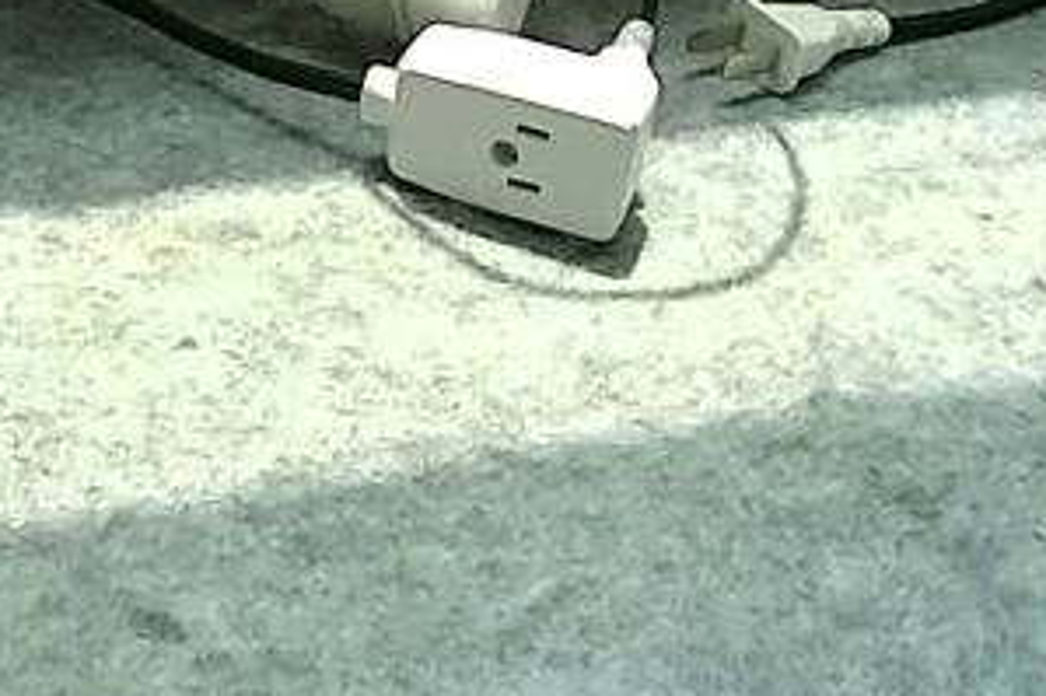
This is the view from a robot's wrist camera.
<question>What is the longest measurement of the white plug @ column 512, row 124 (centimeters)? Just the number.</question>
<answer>5.1</answer>
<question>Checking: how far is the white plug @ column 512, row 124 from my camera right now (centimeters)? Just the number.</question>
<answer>30.4</answer>
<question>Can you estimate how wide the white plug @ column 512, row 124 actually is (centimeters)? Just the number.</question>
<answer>3.5</answer>
